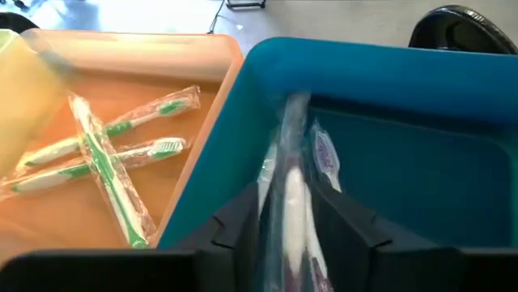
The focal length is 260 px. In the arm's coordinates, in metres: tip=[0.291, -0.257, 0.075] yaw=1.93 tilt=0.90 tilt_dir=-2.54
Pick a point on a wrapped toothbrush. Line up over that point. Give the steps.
Wrapped toothbrush: pixel (293, 195)
Spot straight below the gripper: (308, 219)
Error right in the image ≈ -0.009 m
Error up in the image ≈ 0.016 m
Image right, in the arm's axes = (cos(yaw), sin(yaw)) = (cos(1.93), sin(1.93)) = (-0.352, 0.936)
Image up, in the arm's axes = (-sin(yaw), cos(yaw)) = (-0.936, -0.352)
Move = error right · image right + error up · image up = -0.009 · (-0.352, 0.936) + 0.016 · (-0.936, -0.352) = (-0.012, -0.014) m
Goal = tip + move = (0.291, -0.257) + (-0.012, -0.014) = (0.279, -0.271) m
Distance to move = √((-0.012)² + (-0.014)²) = 0.018 m
Lined up already (within 0.02 m)? 0.018 < 0.02, so yes
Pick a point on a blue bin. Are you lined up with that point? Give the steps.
Blue bin: pixel (421, 154)
Spot straight below the gripper: (308, 219)
Error right in the image ≈ 0.077 m
Error up in the image ≈ 0.045 m
Image right, in the arm's axes = (cos(yaw), sin(yaw)) = (cos(1.93), sin(1.93)) = (-0.352, 0.936)
Image up, in the arm's axes = (-sin(yaw), cos(yaw)) = (-0.936, -0.352)
Move = error right · image right + error up · image up = 0.077 · (-0.352, 0.936) + 0.045 · (-0.936, -0.352) = (-0.069, 0.056) m
Goal = tip + move = (0.291, -0.257) + (-0.069, 0.056) = (0.222, -0.201) m
Distance to move = √((-0.069)² + 0.056²) = 0.089 m
Lined up (within 0.02 m)? 0.089 ≥ 0.02, so no
